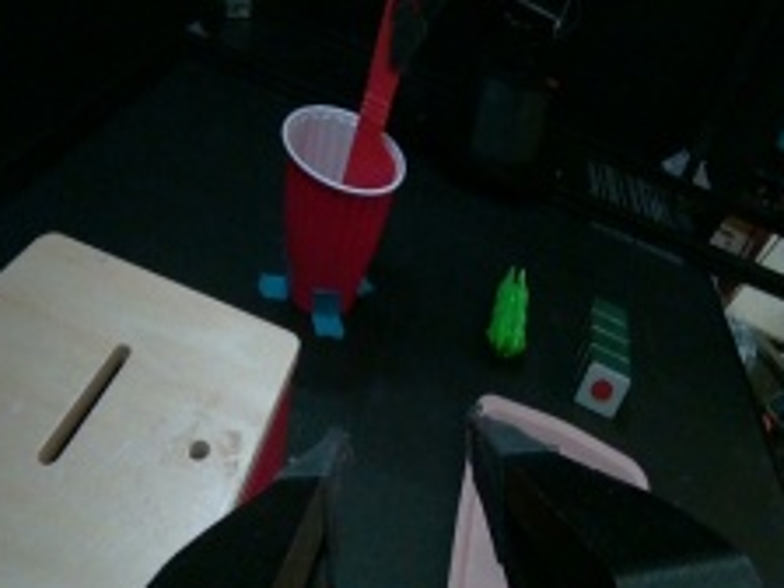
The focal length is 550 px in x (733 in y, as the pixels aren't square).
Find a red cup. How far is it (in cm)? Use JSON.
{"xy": [334, 229], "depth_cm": 43.0}
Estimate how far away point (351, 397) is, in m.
0.437
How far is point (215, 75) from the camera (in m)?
0.691
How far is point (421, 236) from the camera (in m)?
0.599
